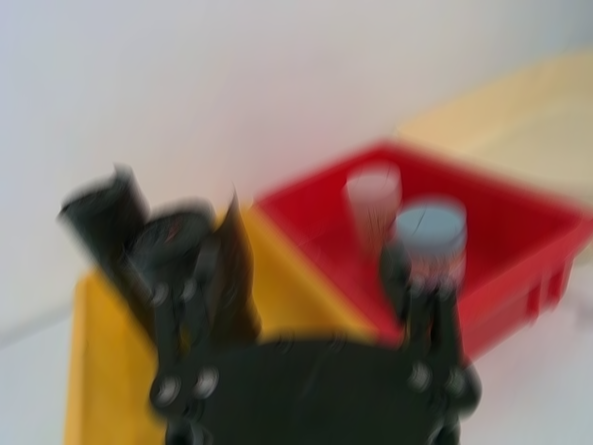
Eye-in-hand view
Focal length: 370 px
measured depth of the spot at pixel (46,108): 331 millimetres
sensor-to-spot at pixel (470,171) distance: 355 millimetres
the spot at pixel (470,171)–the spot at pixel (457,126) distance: 204 millimetres
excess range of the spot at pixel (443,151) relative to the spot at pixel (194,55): 152 millimetres
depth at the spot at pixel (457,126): 527 millimetres
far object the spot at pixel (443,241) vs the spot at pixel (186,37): the spot at pixel (186,37)
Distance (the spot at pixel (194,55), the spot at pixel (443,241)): 292 millimetres
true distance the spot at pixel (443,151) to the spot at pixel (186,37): 362 millimetres
